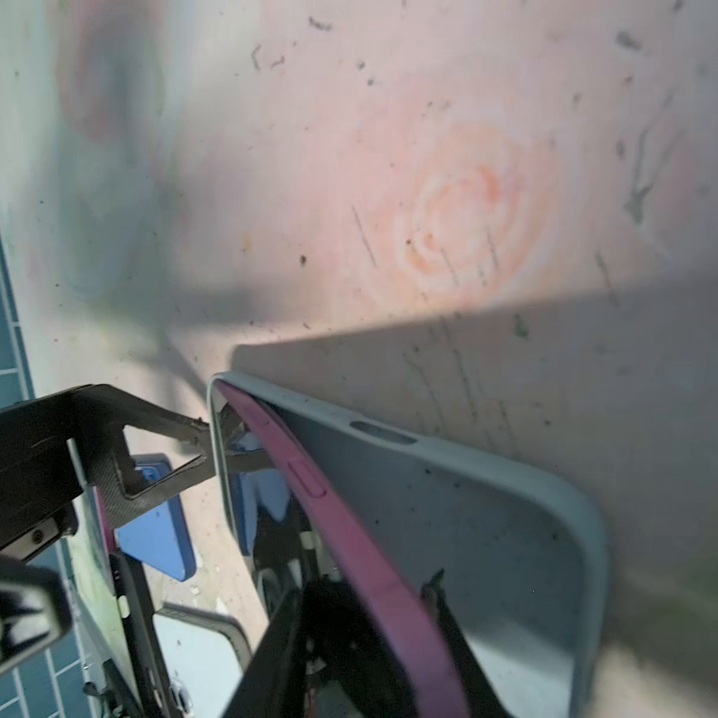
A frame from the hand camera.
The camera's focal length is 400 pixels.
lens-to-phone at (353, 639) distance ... 7.2 centimetres.
